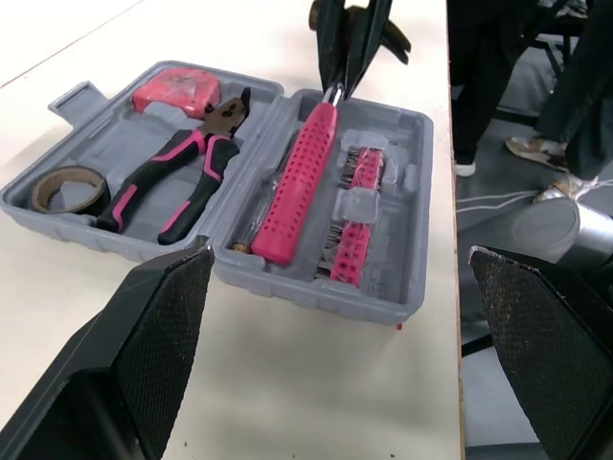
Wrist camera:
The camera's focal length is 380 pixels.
Operator: What's the distance to the pliers at pixel [208, 182] from the camera position (centimetres)? No need to be exact. Digits only.
Robot: 24
Operator: how far away is the dark tape roll at pixel [67, 188] from the camera in this shot
Use centimetres. No need to be exact. Digits only.
Robot: 23
Operator: What distance separates the reddish tape measure at pixel [177, 91] from the camera (centimetres)? No need to be exact. Digits only.
Robot: 30
Operator: distance camera pixel [407, 268]
Use centimetres. No need to be exact. Digits only.
Robot: 21
Operator: What is the distance between the camera and pixel [326, 159] (centimetres)? No need to be exact. Digits only.
Robot: 23
Operator: depth of pixel [395, 309]
Use centimetres. No need to be exact. Digits only.
Robot: 19
Operator: As seen in the photo, which lies farther from the camera: pixel [413, 371] or pixel [136, 418]?
Robot: pixel [413, 371]
